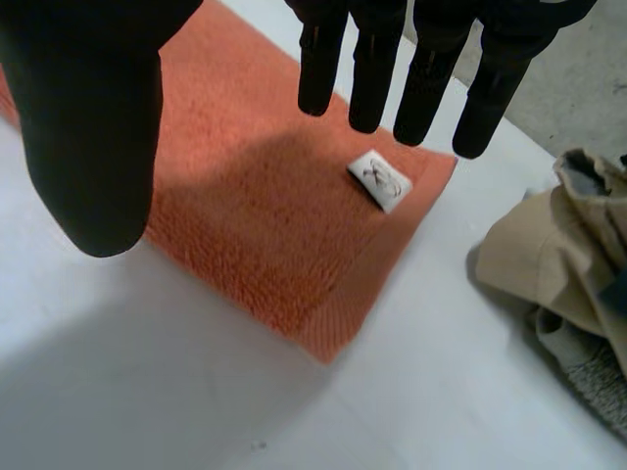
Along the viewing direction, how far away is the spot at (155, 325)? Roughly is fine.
From the lens, the spot at (155, 325) is about 12 cm away.
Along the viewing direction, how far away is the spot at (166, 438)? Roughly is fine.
From the lens, the spot at (166, 438) is about 10 cm away.
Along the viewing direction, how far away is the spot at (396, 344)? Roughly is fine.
From the lens, the spot at (396, 344) is about 17 cm away.
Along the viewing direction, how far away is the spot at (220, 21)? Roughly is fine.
From the lens, the spot at (220, 21) is about 28 cm away.
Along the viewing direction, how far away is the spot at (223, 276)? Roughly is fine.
From the lens, the spot at (223, 276) is about 14 cm away.
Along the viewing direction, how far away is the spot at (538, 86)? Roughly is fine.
From the lens, the spot at (538, 86) is about 52 cm away.
